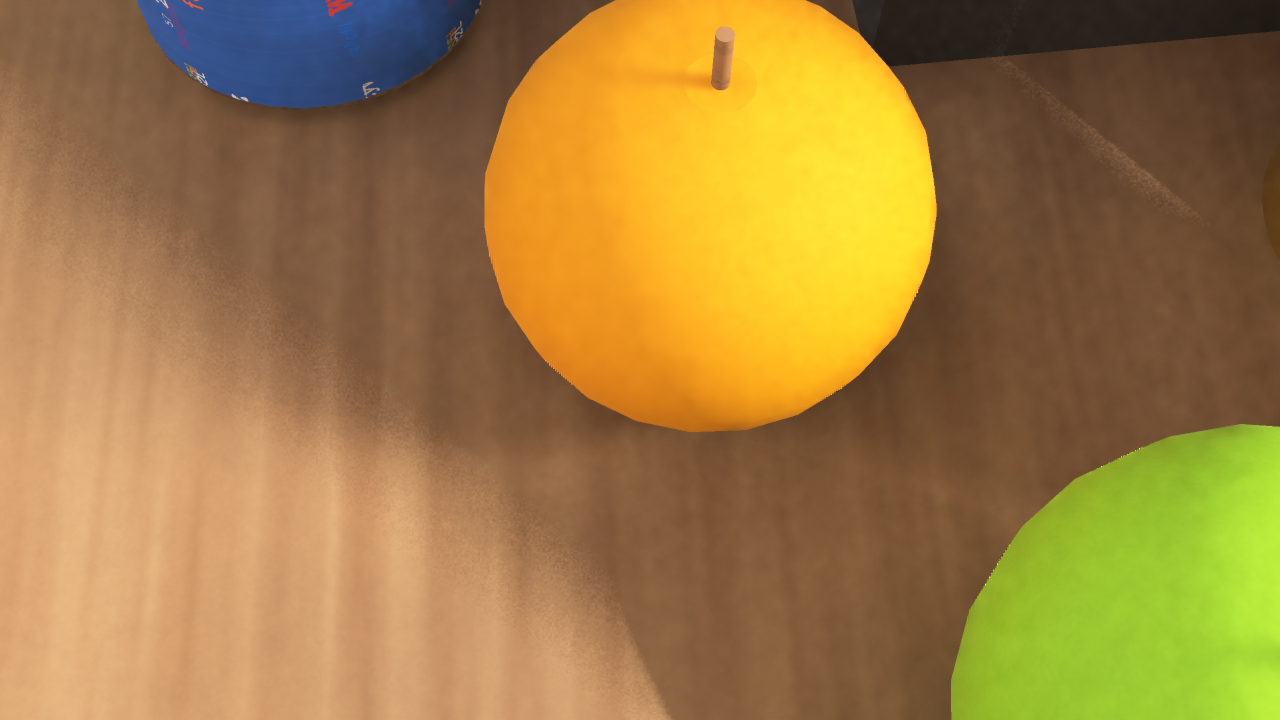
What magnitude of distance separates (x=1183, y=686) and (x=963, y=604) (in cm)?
7.4

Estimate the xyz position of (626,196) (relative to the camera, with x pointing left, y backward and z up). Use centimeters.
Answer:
(0.2, -19.5, 2.2)

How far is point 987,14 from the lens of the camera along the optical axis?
266 mm

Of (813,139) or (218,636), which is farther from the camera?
(218,636)

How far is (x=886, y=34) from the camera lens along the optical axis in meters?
0.268

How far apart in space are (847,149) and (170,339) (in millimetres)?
121

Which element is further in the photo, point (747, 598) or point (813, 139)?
point (747, 598)

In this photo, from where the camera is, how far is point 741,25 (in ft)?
0.667

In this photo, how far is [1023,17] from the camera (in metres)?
0.268

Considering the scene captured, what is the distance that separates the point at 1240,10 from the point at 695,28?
0.127 m

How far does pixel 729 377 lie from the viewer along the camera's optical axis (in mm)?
204

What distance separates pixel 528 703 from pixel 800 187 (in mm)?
88

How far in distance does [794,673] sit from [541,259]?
0.075m

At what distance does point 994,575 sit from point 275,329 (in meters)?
0.128

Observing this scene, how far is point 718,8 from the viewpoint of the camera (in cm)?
20.5

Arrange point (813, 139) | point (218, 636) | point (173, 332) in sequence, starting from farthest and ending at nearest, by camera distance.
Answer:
point (173, 332) → point (218, 636) → point (813, 139)

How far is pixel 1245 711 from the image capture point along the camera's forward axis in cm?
15.4

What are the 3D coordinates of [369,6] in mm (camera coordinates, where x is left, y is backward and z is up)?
(45, -247, 59)

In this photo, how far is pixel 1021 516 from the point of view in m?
0.237

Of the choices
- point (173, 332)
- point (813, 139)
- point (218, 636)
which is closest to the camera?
point (813, 139)

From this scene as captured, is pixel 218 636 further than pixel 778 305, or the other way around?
pixel 218 636

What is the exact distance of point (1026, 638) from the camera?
0.174 meters

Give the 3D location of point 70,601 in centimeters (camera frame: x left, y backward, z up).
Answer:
(8.8, -23.0, -3.7)
